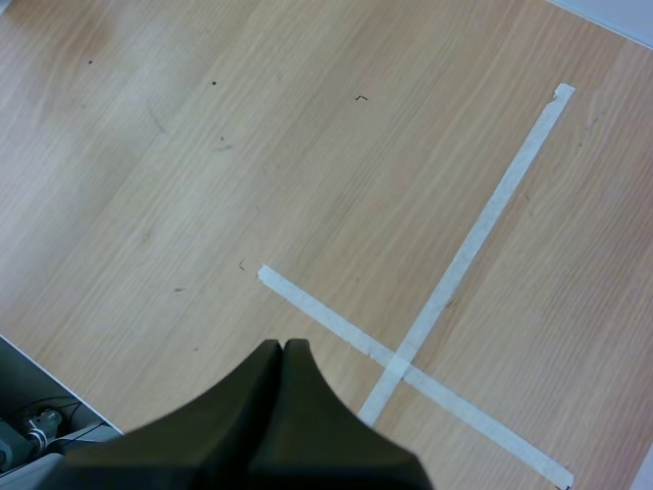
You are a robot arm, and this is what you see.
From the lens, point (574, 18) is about 307 millimeters away.
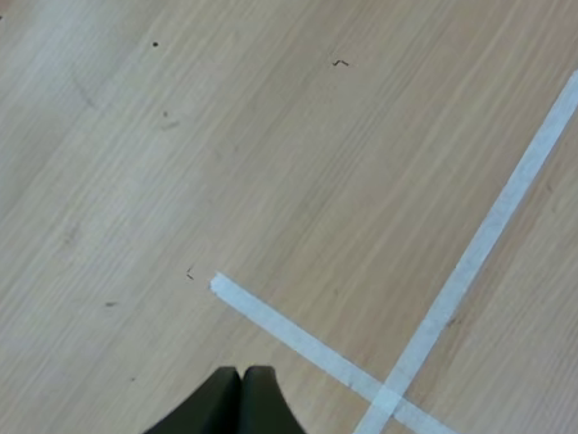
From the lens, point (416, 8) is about 319 millimeters away.
